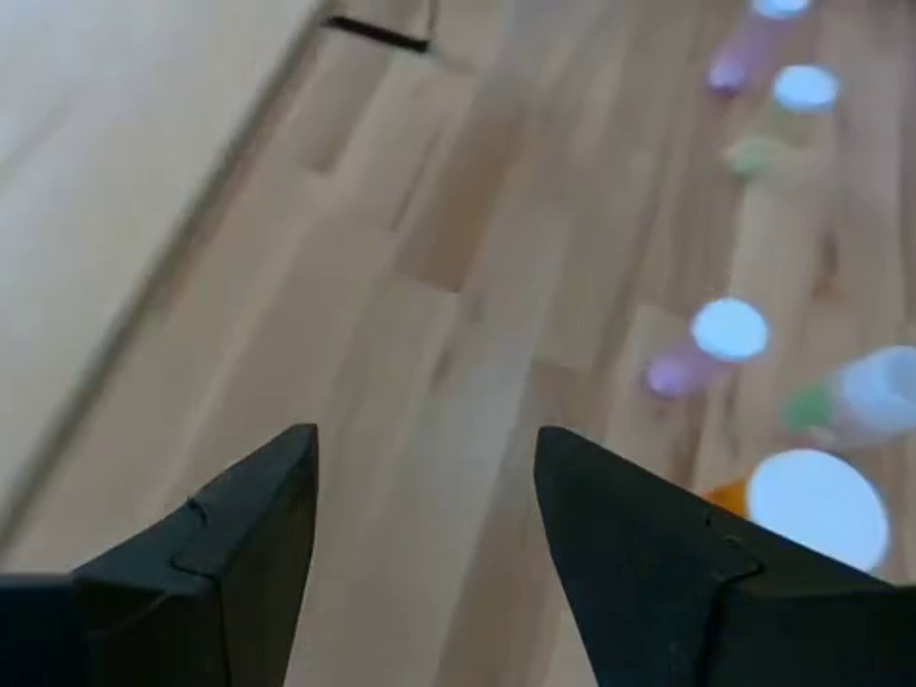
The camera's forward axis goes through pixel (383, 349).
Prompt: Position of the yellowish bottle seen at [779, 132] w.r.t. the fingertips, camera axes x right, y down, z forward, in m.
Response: (0.201, -0.134, 0.215)

